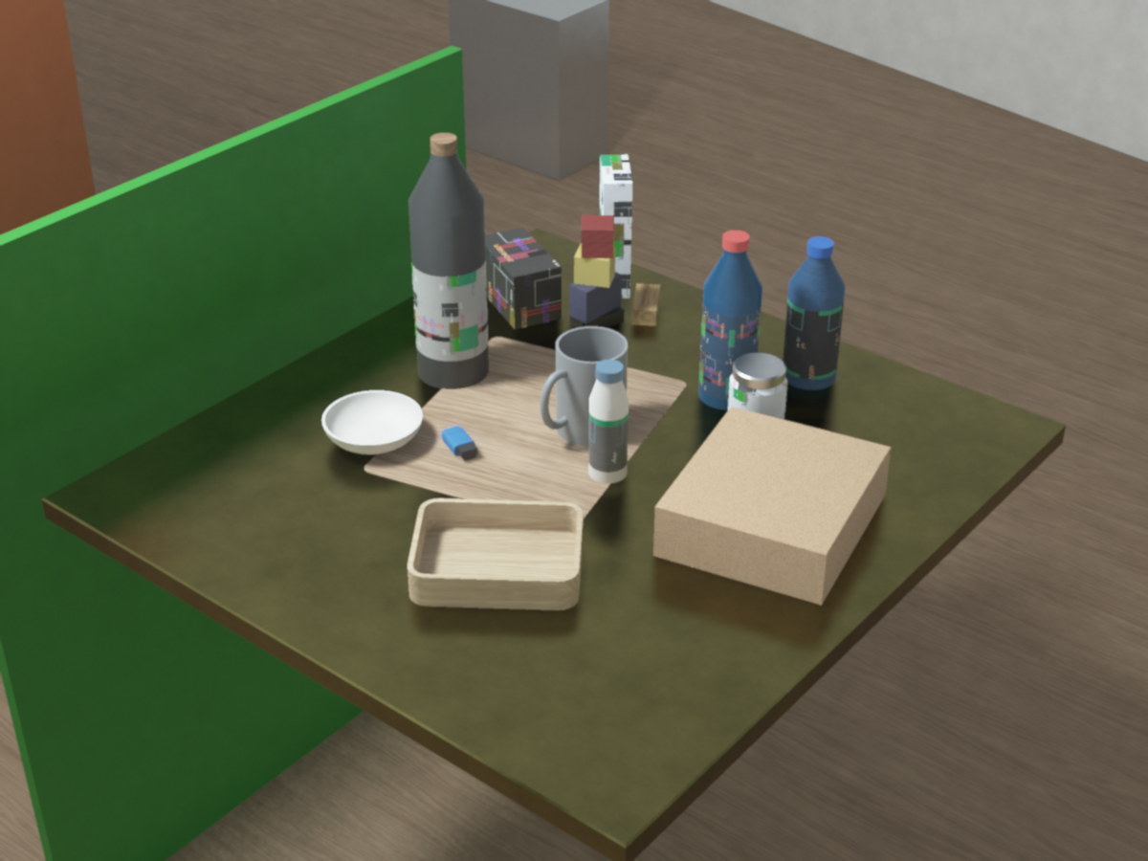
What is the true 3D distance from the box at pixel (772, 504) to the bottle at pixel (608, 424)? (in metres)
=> 0.21 meters.
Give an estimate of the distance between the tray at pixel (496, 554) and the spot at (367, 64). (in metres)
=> 3.59 meters.
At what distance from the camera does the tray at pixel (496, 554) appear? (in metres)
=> 1.83 meters.
